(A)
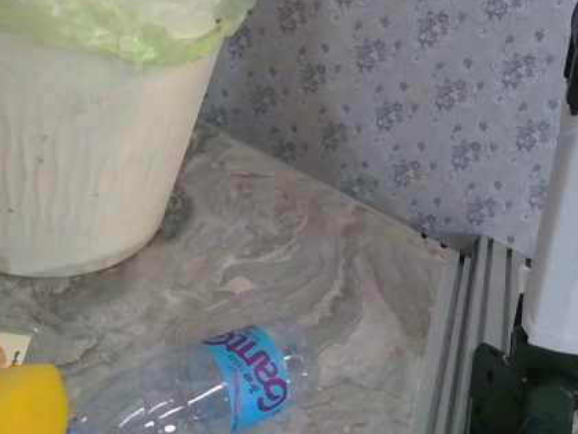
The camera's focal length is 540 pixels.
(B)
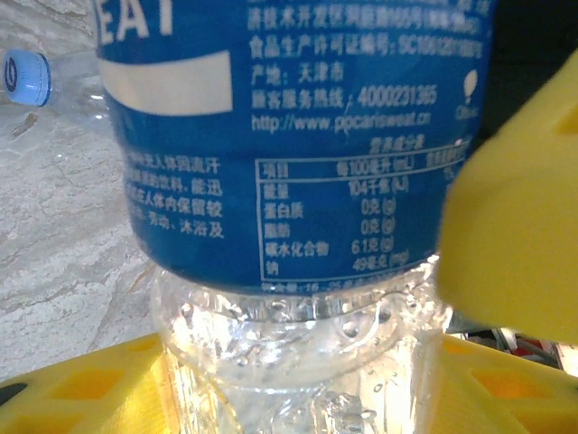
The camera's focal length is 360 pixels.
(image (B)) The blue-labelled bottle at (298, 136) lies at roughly 5.5 cm from the camera.
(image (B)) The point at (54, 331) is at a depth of 21.3 cm.
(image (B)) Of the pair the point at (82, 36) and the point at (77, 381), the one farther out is the point at (82, 36).
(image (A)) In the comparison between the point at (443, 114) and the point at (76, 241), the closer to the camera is the point at (76, 241).
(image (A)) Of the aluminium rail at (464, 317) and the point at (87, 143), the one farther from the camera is the aluminium rail at (464, 317).
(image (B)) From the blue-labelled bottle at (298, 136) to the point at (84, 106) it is 28.7 cm.
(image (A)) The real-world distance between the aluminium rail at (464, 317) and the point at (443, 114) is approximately 26.2 cm.
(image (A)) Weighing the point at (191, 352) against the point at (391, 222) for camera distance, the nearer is the point at (191, 352).
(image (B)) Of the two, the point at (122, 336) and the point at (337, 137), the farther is the point at (122, 336).
